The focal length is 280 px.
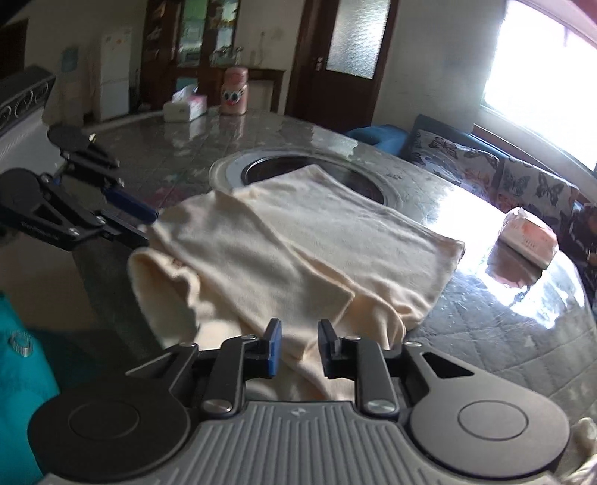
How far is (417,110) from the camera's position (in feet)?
5.72

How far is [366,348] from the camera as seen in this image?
0.292ft

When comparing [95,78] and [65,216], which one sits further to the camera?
[95,78]

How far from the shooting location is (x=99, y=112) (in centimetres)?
282.9

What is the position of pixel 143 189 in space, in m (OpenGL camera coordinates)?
(-0.225, 0.100, -0.347)

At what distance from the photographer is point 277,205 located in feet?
1.18

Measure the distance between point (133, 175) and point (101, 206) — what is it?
96 mm

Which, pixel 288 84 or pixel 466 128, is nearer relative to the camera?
pixel 466 128

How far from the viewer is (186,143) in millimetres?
513

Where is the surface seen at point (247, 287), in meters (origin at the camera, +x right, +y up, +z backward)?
(-0.043, -0.024, -0.224)

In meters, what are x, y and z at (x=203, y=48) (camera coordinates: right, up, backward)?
(-1.181, 2.586, -2.536)

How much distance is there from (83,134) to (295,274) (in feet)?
0.85

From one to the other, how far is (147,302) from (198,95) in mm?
747

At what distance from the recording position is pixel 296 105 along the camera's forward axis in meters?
2.40

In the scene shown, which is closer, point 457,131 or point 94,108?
point 457,131

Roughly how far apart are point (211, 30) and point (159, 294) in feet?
12.10

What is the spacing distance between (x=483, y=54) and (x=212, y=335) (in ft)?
7.53

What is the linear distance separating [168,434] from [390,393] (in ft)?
0.17

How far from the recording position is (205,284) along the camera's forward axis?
0.711 ft

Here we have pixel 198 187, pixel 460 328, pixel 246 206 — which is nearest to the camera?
pixel 460 328

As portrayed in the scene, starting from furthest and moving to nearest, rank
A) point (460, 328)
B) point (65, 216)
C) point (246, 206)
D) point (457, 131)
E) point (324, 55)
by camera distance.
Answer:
point (324, 55) > point (457, 131) > point (246, 206) > point (460, 328) > point (65, 216)

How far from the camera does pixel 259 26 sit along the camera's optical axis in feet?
6.64

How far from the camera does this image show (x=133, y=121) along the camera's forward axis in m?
0.63
